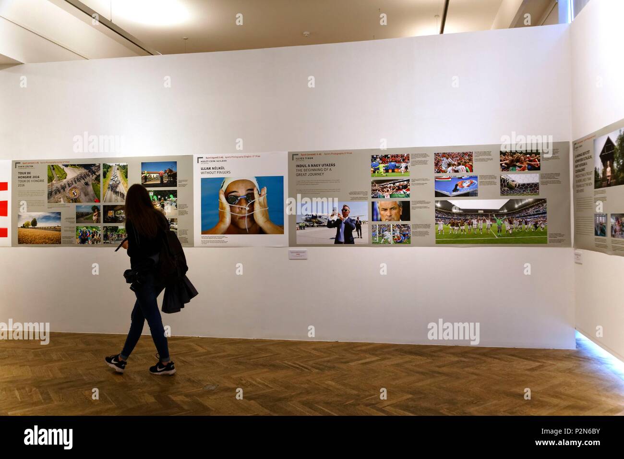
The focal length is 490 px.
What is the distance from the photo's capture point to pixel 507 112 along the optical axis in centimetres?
548

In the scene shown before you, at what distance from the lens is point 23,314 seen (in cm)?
648

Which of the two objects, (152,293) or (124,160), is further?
(124,160)

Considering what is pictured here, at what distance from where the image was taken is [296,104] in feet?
19.4

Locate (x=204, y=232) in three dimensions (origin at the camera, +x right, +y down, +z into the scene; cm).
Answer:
(-134, 3, 612)

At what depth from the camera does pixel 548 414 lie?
11.5 feet

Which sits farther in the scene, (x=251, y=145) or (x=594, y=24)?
(x=251, y=145)

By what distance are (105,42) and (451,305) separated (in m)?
7.00

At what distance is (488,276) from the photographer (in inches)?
218

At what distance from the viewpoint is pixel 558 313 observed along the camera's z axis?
5.39 meters

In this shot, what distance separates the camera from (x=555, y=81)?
539 centimetres

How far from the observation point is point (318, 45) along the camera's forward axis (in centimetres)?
578

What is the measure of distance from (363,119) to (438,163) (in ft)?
3.34

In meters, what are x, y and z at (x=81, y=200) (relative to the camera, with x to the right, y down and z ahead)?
(-3.01, -0.37, 6.39)

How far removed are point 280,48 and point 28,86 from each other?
11.2ft

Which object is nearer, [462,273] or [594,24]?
[594,24]

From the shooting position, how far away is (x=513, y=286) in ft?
18.0

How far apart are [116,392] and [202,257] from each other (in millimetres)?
2348

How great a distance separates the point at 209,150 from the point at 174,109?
0.70 m

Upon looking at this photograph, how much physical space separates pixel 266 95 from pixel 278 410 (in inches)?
150
